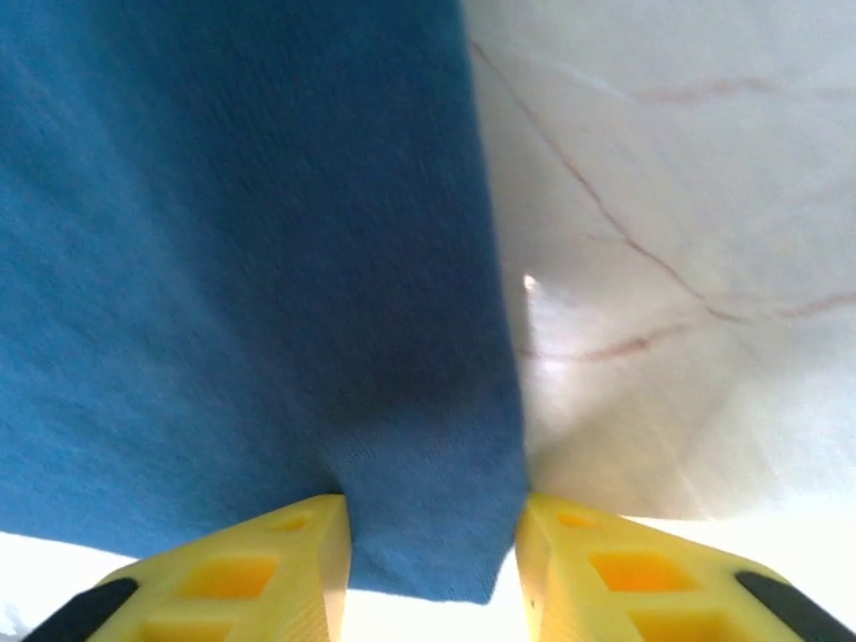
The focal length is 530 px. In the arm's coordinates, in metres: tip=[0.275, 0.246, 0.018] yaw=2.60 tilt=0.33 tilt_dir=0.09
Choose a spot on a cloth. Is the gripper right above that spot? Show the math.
Cloth: at (254, 321)
Going straight down, the gripper lands at: (431, 516)
Error right in the picture ≈ -0.026 m
Error up in the picture ≈ 0.039 m
Picture right, in the arm's axes = (cos(yaw), sin(yaw)) = (cos(2.60), sin(2.60)) = (-0.857, 0.516)
Picture up, in the arm's axes = (-sin(yaw), cos(yaw)) = (-0.516, -0.857)
Move = error right · picture right + error up · picture up = -0.026 · (-0.857, 0.516) + 0.039 · (-0.516, -0.857) = (0.002, -0.047) m
Target = tip + move = (0.275, 0.246) + (0.002, -0.047) = (0.277, 0.199) m
Length of the move = √(0.002² + (-0.047)²) = 0.047 m
Lined up (within 0.02 m)? 0.047 ≥ 0.02, so no
